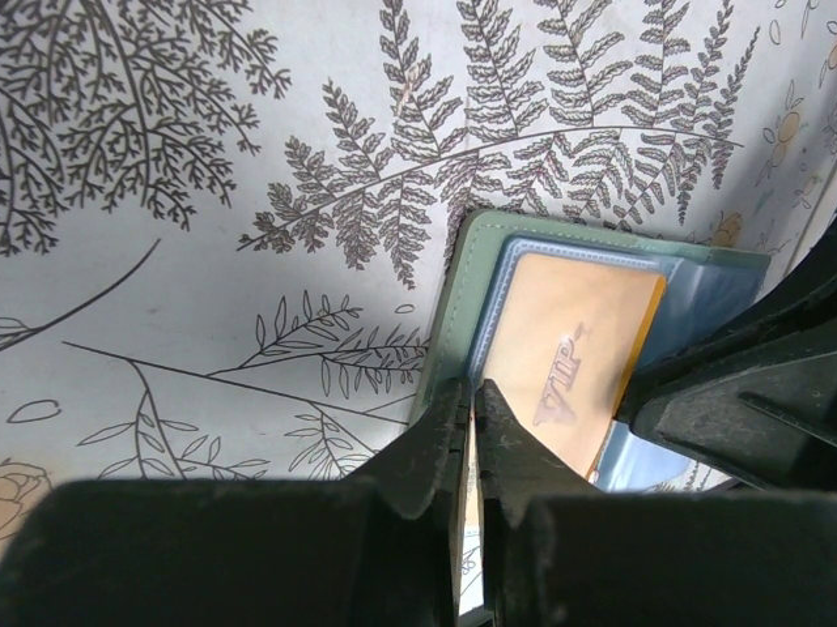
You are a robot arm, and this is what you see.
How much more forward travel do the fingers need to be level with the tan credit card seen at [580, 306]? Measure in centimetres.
2.4

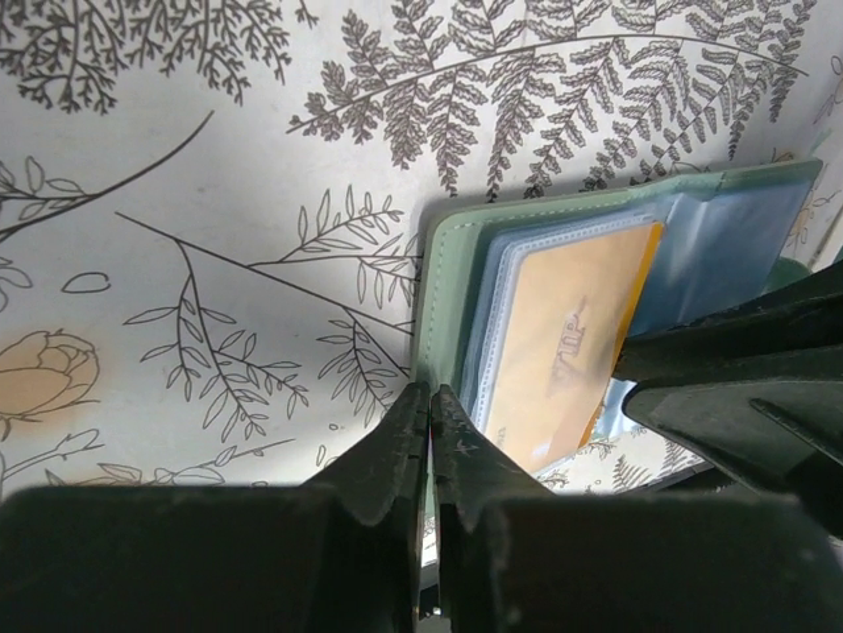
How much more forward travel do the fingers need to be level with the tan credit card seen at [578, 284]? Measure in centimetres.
2.1

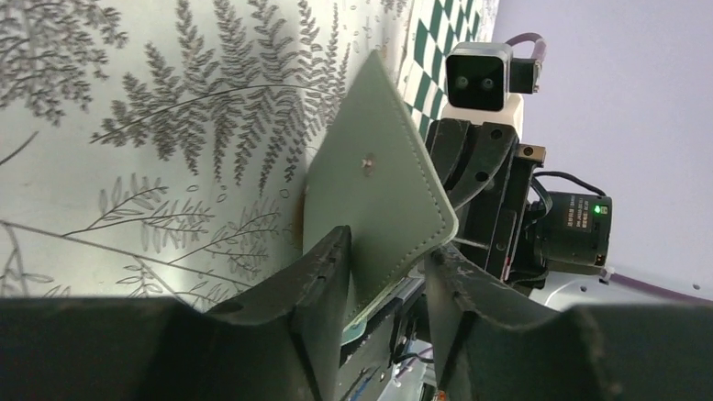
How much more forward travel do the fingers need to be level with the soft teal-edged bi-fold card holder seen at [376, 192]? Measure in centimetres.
0.7

